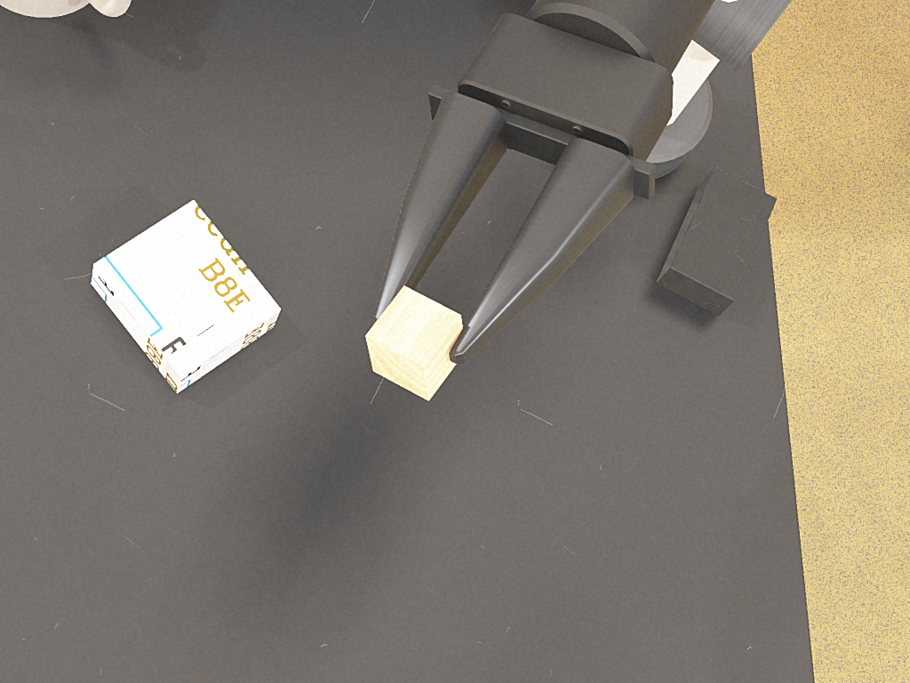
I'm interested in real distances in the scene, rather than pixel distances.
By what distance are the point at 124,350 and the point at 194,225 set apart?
0.082 meters

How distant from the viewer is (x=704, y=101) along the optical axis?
117.8cm

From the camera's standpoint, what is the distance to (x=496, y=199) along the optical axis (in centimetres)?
116.1

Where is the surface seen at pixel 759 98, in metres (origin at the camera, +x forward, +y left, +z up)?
(2.276, -0.368, 0.294)

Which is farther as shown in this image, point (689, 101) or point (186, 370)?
point (689, 101)

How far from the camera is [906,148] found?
7.545 feet

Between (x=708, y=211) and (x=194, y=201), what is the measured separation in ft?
1.037

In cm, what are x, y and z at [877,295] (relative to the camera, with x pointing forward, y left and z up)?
(222.0, -49.8, 5.4)

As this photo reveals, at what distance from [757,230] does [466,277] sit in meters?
0.184

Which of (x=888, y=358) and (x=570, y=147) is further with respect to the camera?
(x=888, y=358)

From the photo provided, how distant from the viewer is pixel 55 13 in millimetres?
1132

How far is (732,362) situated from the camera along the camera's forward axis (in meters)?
1.160

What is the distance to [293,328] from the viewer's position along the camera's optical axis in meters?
1.103

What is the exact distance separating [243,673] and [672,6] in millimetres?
439

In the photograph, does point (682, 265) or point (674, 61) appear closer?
point (674, 61)

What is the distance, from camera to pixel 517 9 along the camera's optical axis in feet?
3.975

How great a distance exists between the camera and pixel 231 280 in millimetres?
1070
